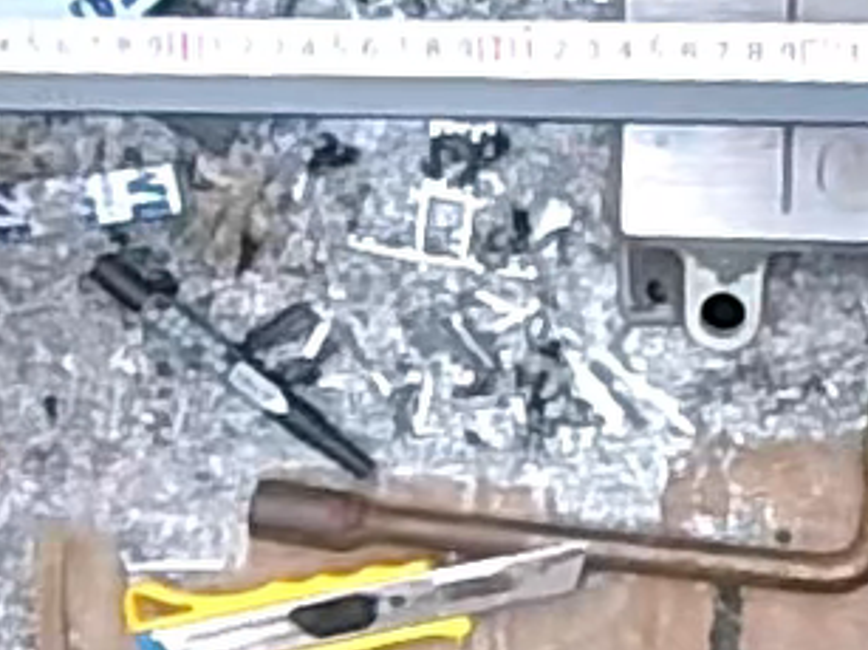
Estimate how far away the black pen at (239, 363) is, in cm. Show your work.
Opposite edges: (99, 254), (375, 466)
Physical size across the line of sight ≈ 13.5 cm
Apparent size = √((375 − 99)² + (466 − 254)²) = 348 px
Focal length ≈ 1650 px
Distance from the camera = focal length × physical size / apparent size = 1650 × 13.5 / 348 = 64.0 cm
